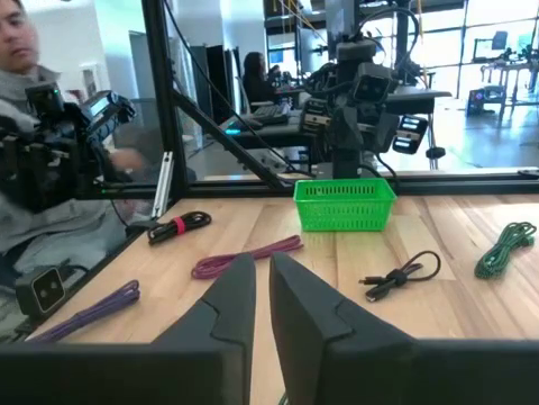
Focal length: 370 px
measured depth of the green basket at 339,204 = 22 inches
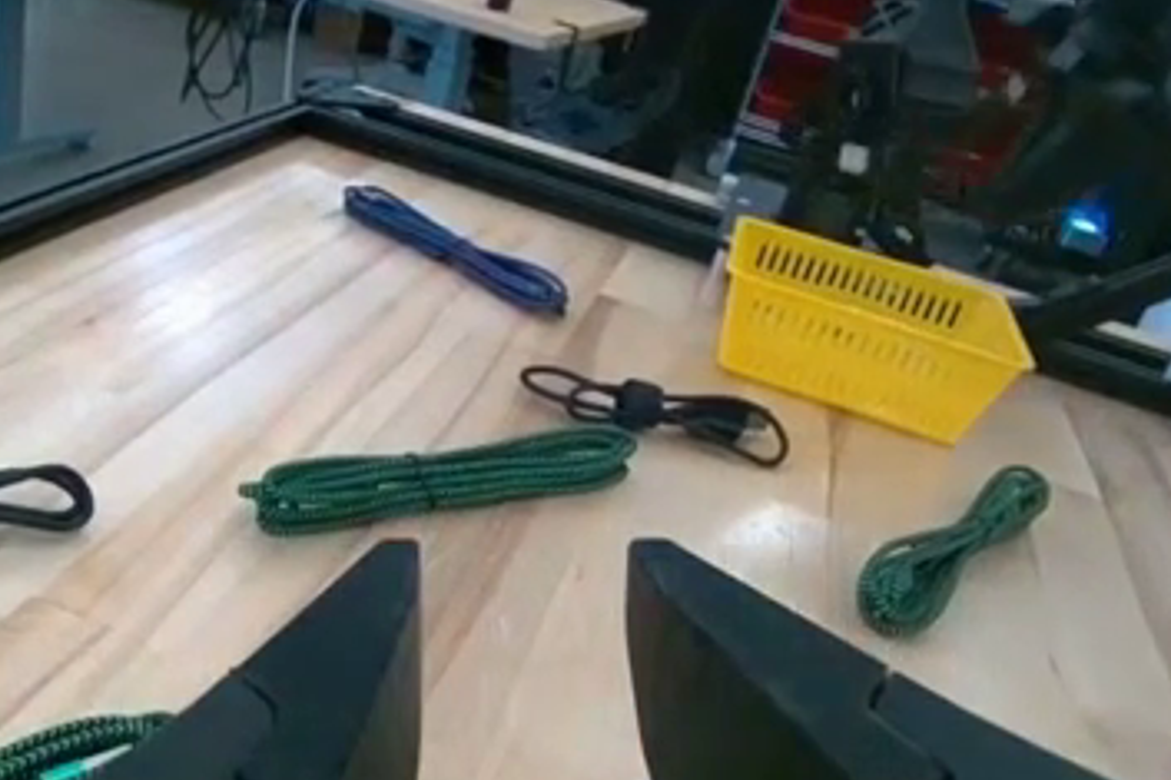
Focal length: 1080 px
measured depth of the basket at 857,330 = 21 inches
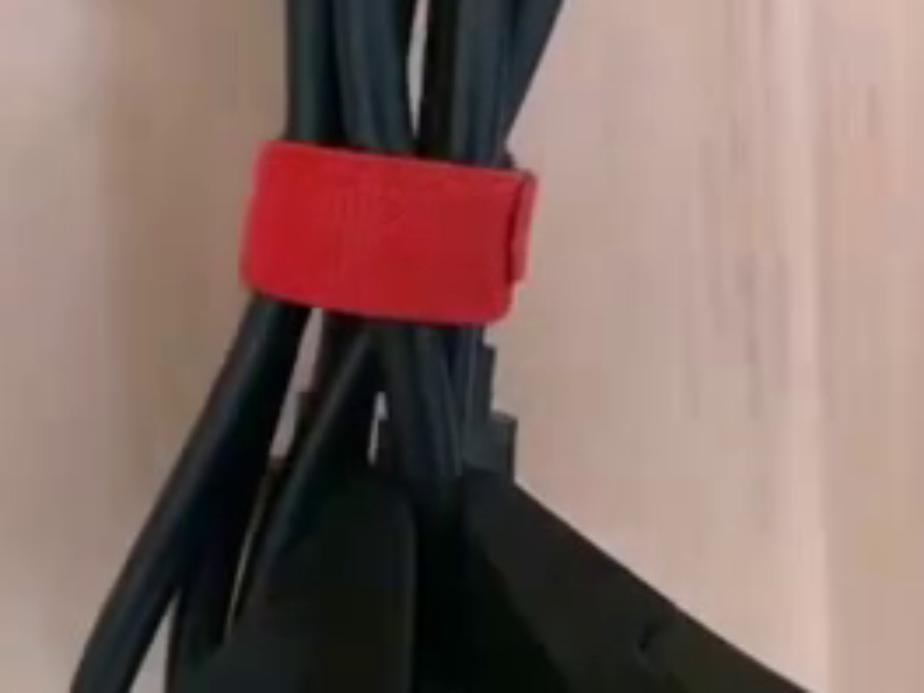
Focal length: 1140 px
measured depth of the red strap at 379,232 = 4 inches
